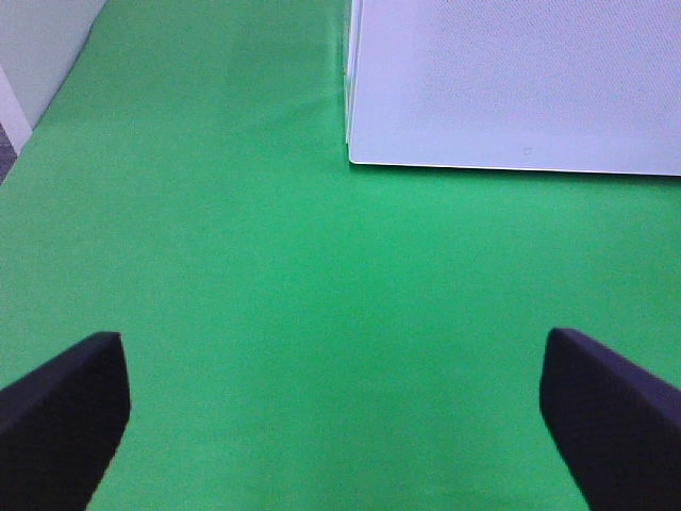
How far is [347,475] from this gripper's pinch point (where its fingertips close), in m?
0.26

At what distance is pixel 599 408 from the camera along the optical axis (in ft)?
0.33

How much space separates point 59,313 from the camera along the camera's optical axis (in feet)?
1.38

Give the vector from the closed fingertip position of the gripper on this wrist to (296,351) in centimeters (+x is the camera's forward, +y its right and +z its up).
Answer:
(28.4, -3.2, -6.0)

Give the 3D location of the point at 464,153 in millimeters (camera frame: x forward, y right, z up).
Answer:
(522, 125, 78)

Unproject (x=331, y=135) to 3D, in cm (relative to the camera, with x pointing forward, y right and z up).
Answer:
(57.8, -0.8, 10.6)

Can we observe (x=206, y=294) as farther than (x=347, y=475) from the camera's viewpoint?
Yes

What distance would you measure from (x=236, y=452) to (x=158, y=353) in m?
0.10

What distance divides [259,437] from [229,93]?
0.41 m

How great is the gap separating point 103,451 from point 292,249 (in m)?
0.36

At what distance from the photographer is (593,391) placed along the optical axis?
3.97 inches

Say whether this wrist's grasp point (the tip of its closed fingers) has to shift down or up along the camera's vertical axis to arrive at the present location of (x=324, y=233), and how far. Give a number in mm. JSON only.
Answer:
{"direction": "up", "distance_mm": 30}

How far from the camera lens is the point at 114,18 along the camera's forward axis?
732mm

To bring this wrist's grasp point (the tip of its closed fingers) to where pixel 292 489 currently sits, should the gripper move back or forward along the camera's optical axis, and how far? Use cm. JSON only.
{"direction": "forward", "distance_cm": 21.9}

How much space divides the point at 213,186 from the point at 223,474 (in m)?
0.27

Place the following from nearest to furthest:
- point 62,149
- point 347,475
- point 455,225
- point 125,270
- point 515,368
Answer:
point 347,475 → point 515,368 → point 125,270 → point 455,225 → point 62,149

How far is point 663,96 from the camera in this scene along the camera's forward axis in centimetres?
47.3

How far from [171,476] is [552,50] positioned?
17.10 inches

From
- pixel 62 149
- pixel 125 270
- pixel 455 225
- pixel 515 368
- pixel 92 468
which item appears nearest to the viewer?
pixel 92 468

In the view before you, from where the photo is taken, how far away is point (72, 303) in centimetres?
42.7

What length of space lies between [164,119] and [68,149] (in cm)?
10.2

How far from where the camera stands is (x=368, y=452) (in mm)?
356

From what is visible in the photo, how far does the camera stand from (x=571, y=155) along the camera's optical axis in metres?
0.52

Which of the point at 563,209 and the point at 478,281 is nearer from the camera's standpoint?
the point at 478,281

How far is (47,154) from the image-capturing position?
54.6 centimetres

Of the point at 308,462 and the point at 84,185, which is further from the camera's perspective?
the point at 84,185

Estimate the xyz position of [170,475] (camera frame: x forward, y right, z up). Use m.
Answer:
(0.344, -0.109, -0.158)
